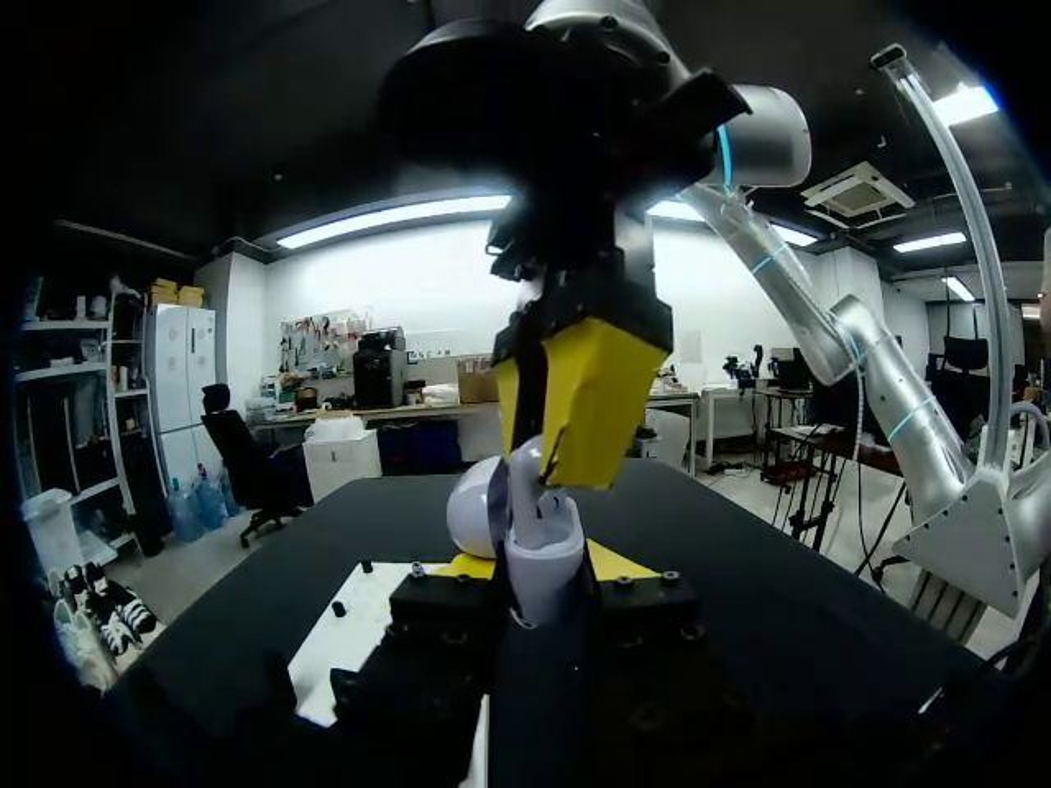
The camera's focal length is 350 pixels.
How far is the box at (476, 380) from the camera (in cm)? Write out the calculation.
Actual span ≈ 31.8 cm
Endpoints: (474, 357), (479, 401)
Apparent span = √((479 - 474)² + (401 - 357)²) = 44 px
Depth = focal length · actual span / apparent span = 350 · 31.8 / 44 = 253.0 cm
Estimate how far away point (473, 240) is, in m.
2.95
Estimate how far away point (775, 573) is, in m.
0.27
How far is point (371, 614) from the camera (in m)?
0.24
